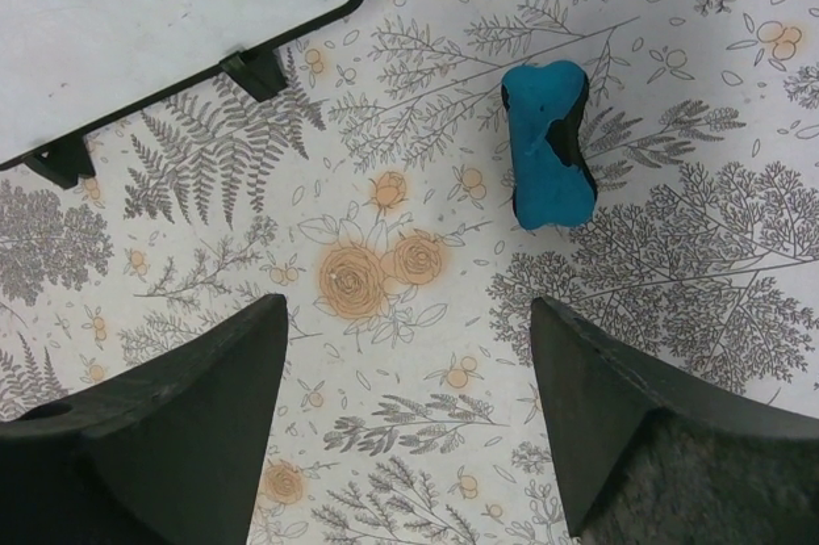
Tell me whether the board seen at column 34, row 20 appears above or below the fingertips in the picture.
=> Above.
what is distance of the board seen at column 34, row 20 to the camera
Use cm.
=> 26.8 cm.
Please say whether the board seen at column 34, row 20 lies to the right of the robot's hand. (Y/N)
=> N.
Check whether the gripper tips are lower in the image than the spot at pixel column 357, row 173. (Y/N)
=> Y.
